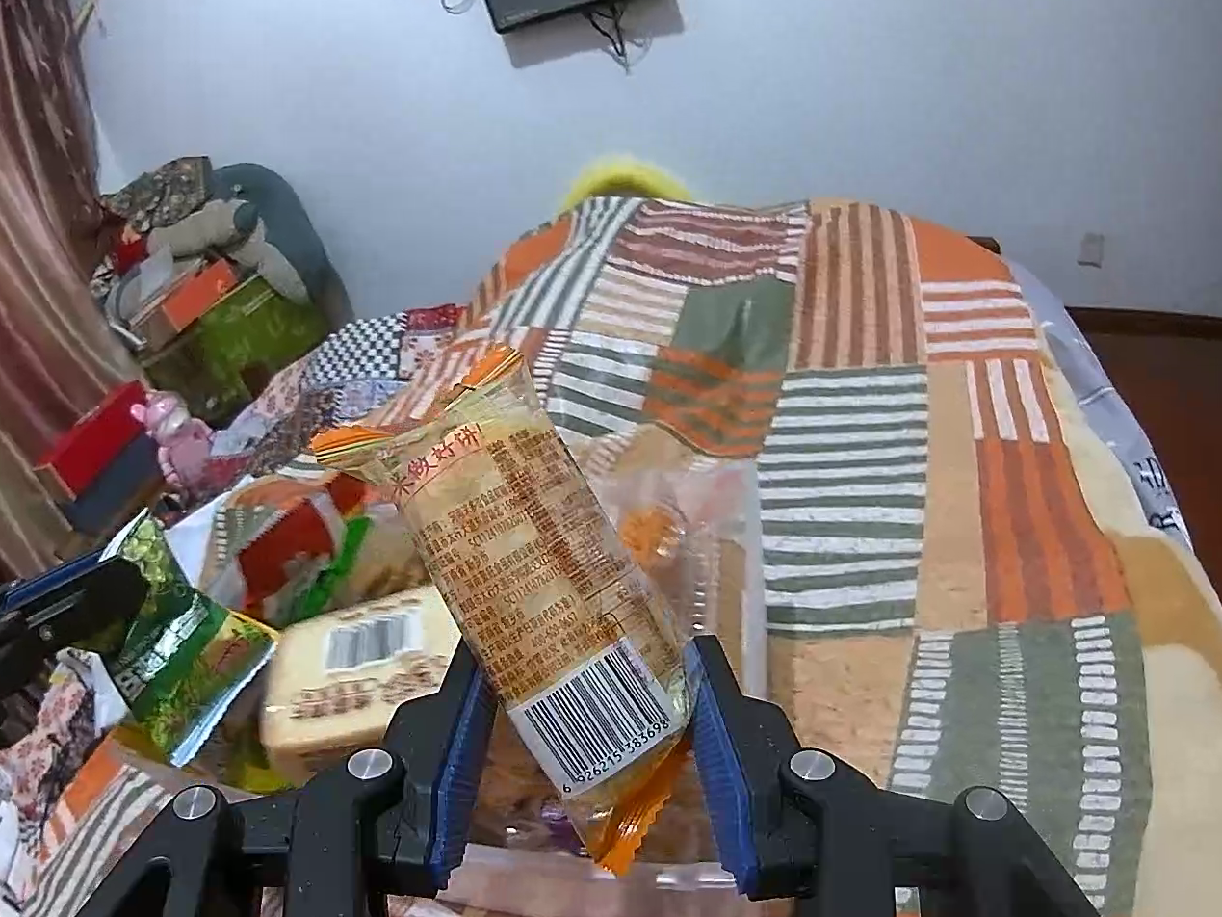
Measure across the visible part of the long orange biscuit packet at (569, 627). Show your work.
Actual span ≈ 8.0 cm
Edge pixels: (435, 413), (657, 768)
Span in the image = √((657 − 435)² + (768 − 413)²) = 419 px
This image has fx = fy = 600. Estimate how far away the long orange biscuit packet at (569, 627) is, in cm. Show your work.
Depth = focal length × actual span / span in the image = 600 × 8.0 / 419 = 11.5 cm
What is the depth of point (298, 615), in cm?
21.4
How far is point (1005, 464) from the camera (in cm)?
30.0
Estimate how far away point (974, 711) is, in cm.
17.1
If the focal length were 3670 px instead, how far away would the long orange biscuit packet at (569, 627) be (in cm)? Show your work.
Depth = focal length × actual span / span in the image = 3670 × 8.0 / 419 = 70.1 cm
